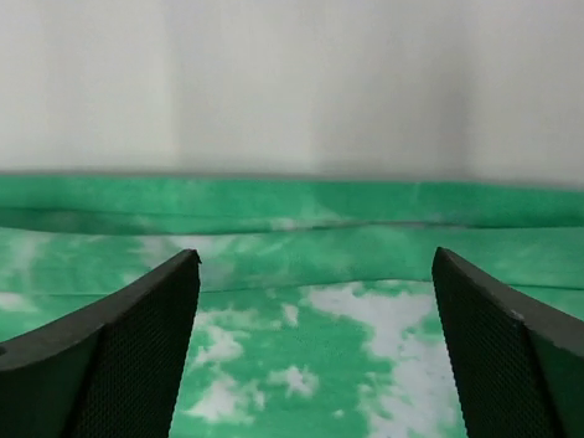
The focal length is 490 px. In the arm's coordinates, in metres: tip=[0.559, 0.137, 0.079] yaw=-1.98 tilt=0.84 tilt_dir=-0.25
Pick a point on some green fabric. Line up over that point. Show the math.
Green fabric: at (318, 385)
Going straight down, the gripper lands at: (336, 239)
Error right in the image ≈ -0.008 m
Error up in the image ≈ -0.061 m
Image right, in the arm's axes = (cos(yaw), sin(yaw)) = (cos(-1.98), sin(-1.98)) = (-0.398, -0.917)
Image up, in the arm's axes = (-sin(yaw), cos(yaw)) = (0.917, -0.398)
Move = error right · image right + error up · image up = -0.008 · (-0.398, -0.917) + (-0.061) · (0.917, -0.398) = (-0.053, 0.032) m
New position = tip + move = (0.559, 0.137) + (-0.053, 0.032) = (0.506, 0.169) m
Length of the move = √((-0.053)² + 0.032²) = 0.062 m
Lined up before moving (within 0.02 m)? 0.062 ≥ 0.02, so no
